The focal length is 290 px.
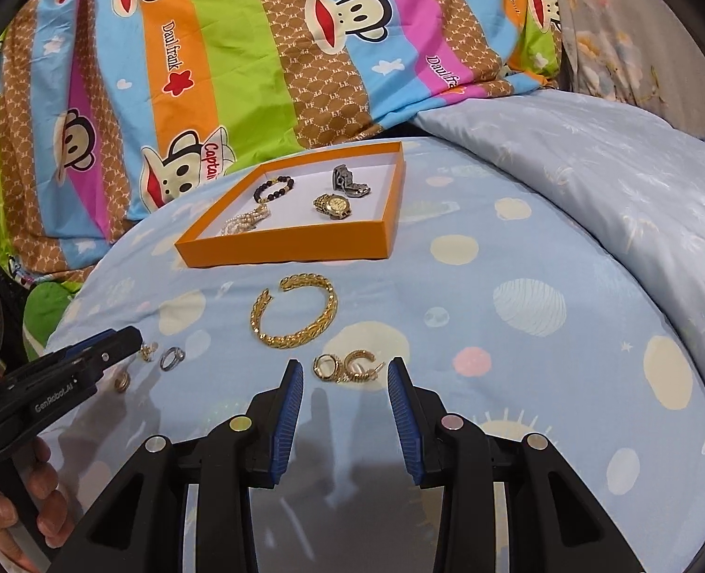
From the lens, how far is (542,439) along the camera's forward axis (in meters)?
0.063

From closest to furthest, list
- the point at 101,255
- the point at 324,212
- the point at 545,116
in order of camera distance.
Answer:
the point at 324,212 < the point at 545,116 < the point at 101,255

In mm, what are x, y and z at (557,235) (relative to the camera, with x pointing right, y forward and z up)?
(168, 192, 43)

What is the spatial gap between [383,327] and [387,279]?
40 millimetres

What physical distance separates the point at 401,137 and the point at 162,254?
42.1 centimetres

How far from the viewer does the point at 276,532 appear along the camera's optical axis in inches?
3.58

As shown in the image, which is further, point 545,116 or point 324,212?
point 545,116

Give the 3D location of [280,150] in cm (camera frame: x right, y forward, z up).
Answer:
(-12.4, 45.9, 24.0)

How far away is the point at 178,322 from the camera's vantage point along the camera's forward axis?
20.8cm

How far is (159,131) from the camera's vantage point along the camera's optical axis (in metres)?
0.420

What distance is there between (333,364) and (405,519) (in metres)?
0.088

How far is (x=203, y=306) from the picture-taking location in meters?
0.214

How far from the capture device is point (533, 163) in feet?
0.765

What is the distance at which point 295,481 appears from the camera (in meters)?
0.109

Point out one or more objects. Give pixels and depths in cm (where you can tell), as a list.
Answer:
- gold bangle (294, 312)
- orange tray (297, 249): 22.0 cm

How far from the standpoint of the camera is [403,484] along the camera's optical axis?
0.101 metres

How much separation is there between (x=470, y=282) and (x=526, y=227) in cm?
8.9

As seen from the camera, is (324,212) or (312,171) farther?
(312,171)
